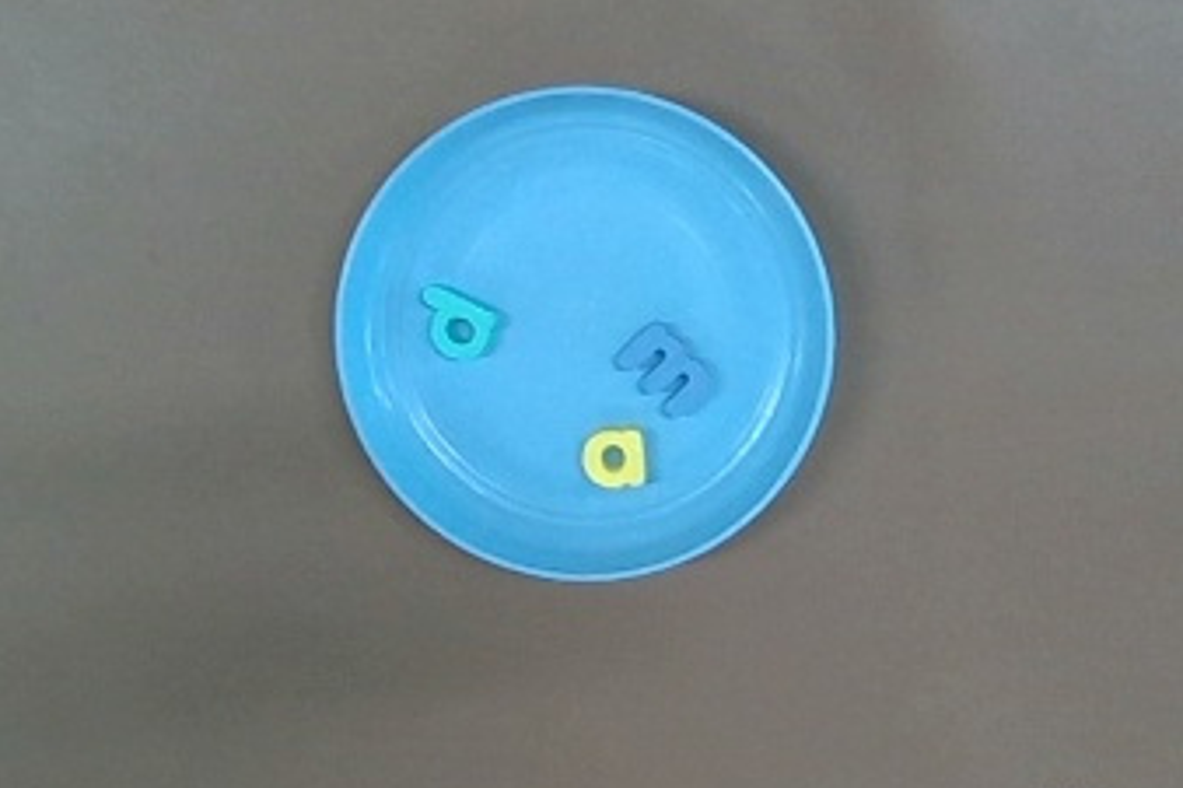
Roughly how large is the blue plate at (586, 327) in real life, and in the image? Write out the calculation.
Actual size ≈ 19.8 cm
Opposite edges: (337, 334), (834, 334)
Size in pixels = 834 − 337 = 497 px
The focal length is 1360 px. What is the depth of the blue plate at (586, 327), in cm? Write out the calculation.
Distance from the camera = focal length × actual size / size in pixels = 1360 × 19.8 / 497 = 54.2 cm
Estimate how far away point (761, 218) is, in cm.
54.9
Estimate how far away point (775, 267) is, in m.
0.55
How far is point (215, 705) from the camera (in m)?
0.58
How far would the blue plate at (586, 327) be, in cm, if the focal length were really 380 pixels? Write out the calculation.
Distance from the camera = focal length × actual size / size in pixels = 380 × 19.8 / 497 = 15.1 cm
